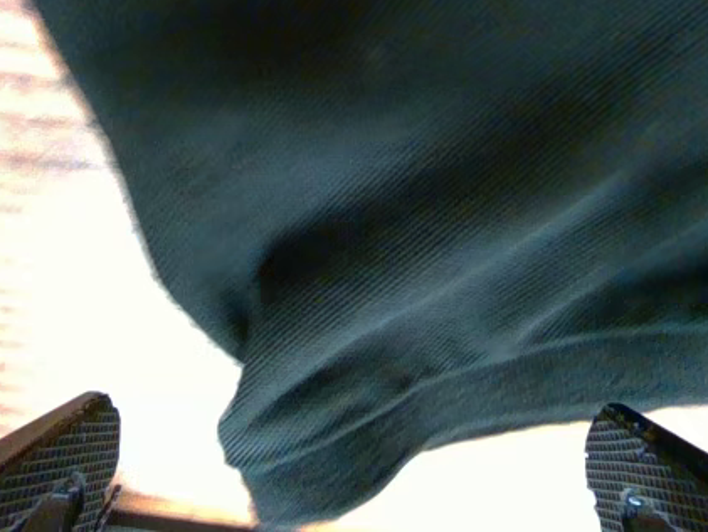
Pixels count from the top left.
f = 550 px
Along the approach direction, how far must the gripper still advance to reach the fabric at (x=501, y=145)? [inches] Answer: approx. 0.6 in
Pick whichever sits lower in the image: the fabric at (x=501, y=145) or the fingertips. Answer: the fingertips
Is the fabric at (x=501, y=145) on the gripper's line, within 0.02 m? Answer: no
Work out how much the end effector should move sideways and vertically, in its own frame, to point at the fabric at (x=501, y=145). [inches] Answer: right: 1.0 in, up: 1.8 in
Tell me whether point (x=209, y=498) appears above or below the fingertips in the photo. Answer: below
